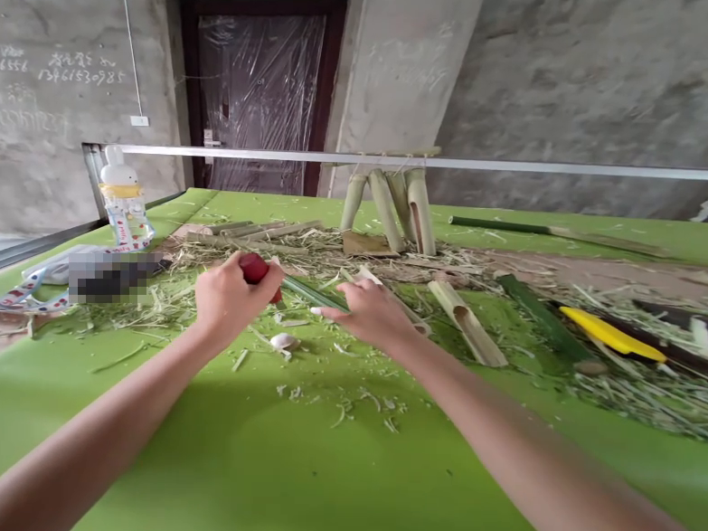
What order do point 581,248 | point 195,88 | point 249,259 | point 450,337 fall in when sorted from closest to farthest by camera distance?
point 249,259 < point 450,337 < point 581,248 < point 195,88

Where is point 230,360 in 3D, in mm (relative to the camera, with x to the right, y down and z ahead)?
(-134, 138, 305)

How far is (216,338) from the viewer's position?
251 mm

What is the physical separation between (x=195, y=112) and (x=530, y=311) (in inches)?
88.45

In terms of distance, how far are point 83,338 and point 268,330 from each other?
0.727 feet

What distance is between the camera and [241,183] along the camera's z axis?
79.43 inches

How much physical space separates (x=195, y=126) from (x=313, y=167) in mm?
927

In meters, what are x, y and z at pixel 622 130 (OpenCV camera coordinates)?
(1.681, -1.200, 2.363)

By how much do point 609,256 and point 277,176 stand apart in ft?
5.794

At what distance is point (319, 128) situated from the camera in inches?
70.41

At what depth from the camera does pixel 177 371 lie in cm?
22.6

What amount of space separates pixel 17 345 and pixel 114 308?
0.107m

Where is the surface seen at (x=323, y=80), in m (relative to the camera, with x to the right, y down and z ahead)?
(-0.171, -1.498, 1.632)

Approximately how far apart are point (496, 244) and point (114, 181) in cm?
96.6

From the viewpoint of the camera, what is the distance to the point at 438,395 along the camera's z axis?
29.1cm

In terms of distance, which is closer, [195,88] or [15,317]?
[15,317]

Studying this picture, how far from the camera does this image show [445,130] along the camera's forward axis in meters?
2.269

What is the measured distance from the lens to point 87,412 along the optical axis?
0.615 feet

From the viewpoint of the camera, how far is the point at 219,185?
1990 mm

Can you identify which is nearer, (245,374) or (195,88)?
(245,374)

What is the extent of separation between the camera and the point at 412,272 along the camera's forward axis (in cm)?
63.6

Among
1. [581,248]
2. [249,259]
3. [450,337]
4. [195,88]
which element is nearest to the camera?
[249,259]
